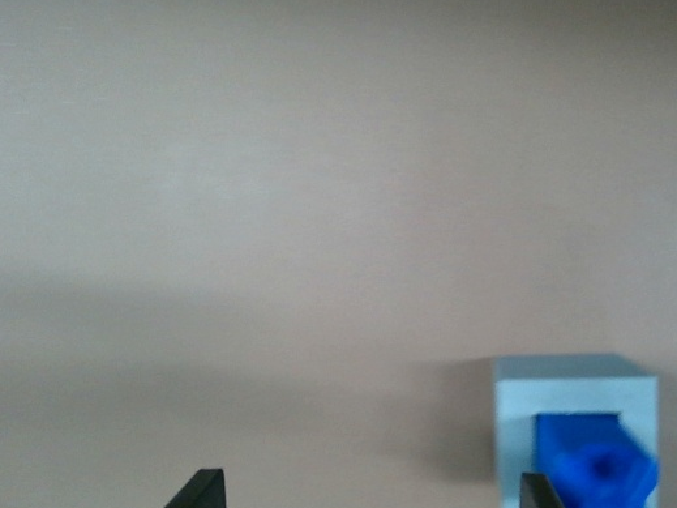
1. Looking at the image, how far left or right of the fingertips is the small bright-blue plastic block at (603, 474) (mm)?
Right: 101mm.
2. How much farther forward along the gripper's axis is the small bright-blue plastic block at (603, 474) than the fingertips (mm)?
~82mm.
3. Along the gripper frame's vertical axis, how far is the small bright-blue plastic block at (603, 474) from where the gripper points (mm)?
Down: 42mm.
